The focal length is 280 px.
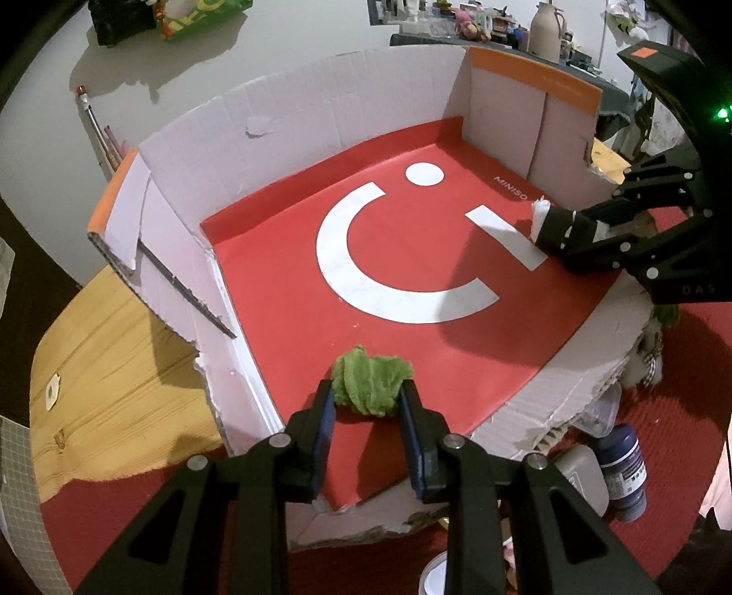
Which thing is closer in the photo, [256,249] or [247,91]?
[247,91]

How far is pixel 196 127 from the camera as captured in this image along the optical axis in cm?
12.3

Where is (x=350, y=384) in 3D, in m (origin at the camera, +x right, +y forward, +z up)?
(-0.006, 0.105, -0.025)

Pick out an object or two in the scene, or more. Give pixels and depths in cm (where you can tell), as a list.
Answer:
- open cardboard box (320, 115): 16.5 cm
- blue bottle (622, 472)
- grey container (581, 476): 8.7 cm
- plush toy (645, 362)
- red cloth (677, 481)
- wooden table (115, 366)

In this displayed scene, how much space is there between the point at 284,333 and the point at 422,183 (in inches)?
6.27

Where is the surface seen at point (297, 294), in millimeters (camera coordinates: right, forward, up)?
(-42, 169, 14)

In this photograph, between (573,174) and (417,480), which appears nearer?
(417,480)

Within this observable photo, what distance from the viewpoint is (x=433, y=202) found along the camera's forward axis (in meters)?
0.197

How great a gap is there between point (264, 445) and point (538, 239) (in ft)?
0.628

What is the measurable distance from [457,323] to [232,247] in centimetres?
16.9

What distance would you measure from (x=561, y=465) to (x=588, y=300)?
0.346 feet

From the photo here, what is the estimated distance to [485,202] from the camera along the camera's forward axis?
7.58 inches

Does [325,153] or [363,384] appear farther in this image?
[325,153]

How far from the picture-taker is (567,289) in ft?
0.480

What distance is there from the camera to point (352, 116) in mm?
177

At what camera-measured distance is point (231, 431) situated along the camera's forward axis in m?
0.091

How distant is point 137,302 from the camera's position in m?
0.195

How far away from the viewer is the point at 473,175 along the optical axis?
0.209 metres
